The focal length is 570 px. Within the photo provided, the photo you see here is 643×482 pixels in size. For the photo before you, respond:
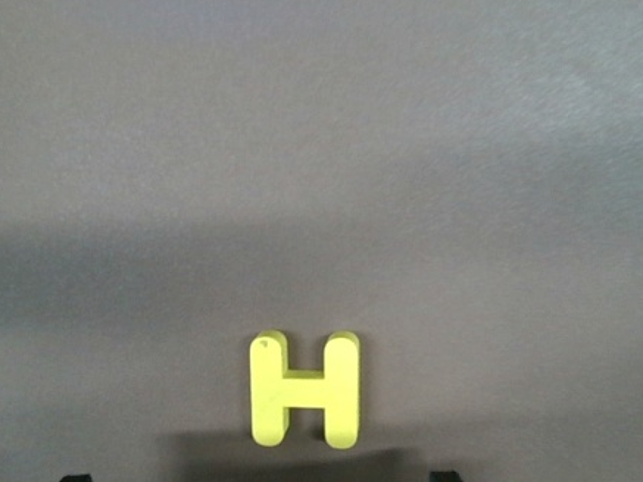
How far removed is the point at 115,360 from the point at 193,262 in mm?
39

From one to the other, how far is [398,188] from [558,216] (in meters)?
0.04

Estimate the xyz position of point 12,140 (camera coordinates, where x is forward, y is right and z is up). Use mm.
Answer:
(163, -89, 29)

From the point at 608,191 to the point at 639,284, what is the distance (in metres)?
0.03

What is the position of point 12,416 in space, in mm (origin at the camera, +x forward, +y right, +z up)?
(172, -97, -55)

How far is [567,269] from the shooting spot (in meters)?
0.15

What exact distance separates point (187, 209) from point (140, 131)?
2.5 centimetres

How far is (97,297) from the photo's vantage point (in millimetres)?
165

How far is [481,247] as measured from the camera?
155mm

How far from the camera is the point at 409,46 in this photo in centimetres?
15.2

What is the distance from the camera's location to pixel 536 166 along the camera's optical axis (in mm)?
152

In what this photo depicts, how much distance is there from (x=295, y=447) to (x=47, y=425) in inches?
3.07

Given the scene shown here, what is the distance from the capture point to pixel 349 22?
152 mm

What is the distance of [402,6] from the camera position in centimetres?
15.1

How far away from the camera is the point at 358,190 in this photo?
6.15 inches

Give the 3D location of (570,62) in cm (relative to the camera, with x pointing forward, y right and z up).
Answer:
(14.9, 6.3, 4.5)

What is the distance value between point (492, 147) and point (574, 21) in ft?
0.12

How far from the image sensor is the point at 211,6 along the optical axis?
0.508 ft
